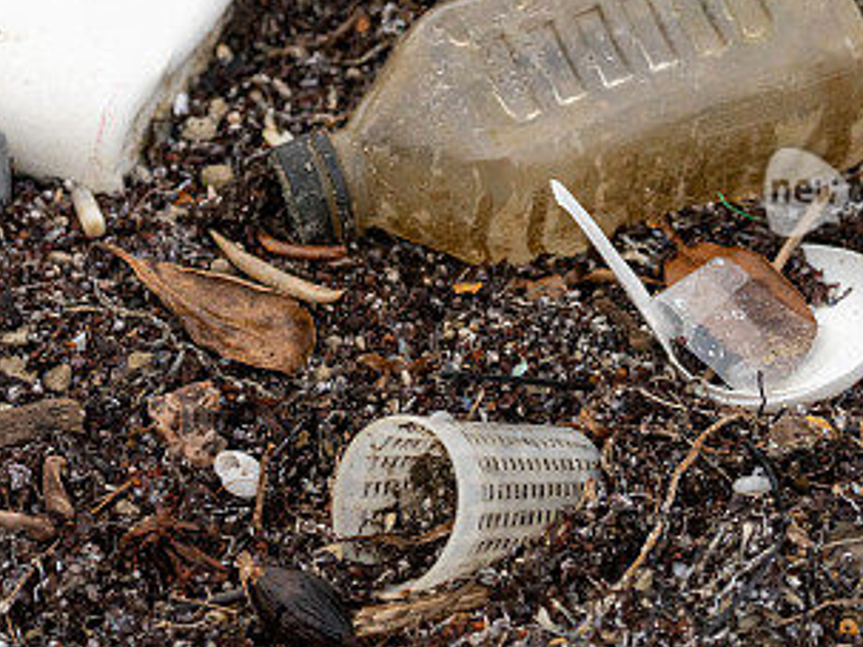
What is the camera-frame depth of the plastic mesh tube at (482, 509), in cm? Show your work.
Edge pixels: (331, 489), (592, 489)
True size across the view ~ 36.9 cm
Size in the image = 592 - 331 = 261 px
Focal length ~ 1590 px
Distance from the camera = focal length * true size / size in the image = 1590 * 36.9 / 261 = 224.8 cm
